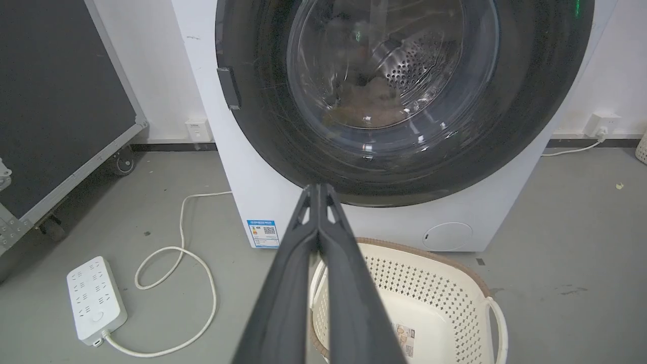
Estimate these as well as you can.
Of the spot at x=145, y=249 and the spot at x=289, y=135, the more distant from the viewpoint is the spot at x=145, y=249.
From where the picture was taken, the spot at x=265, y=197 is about 21.7 inches away.
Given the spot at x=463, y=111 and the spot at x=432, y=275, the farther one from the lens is the spot at x=432, y=275.
